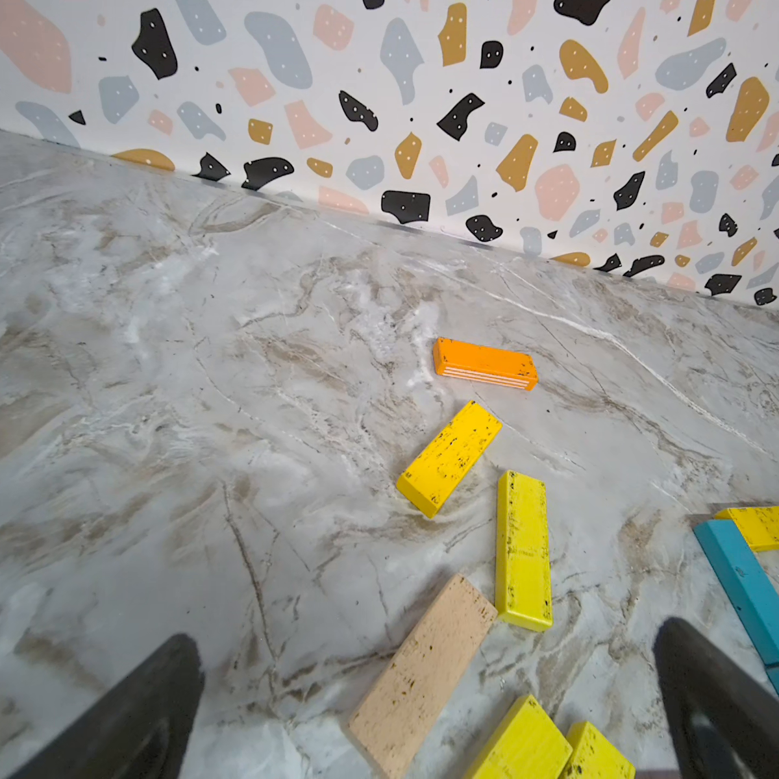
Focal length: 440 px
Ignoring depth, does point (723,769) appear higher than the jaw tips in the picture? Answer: No.
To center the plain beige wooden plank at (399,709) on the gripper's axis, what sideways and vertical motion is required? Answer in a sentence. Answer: Move 0.005 m to the left and 0.113 m down.
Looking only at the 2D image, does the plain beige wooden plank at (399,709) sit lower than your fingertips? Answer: Yes.
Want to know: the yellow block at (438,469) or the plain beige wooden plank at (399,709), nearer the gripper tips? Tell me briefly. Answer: Looks like the plain beige wooden plank.
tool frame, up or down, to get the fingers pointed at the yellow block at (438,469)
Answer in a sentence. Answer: In gripper coordinates, pointing straight at the yellow block at (438,469) requires the gripper to move down.
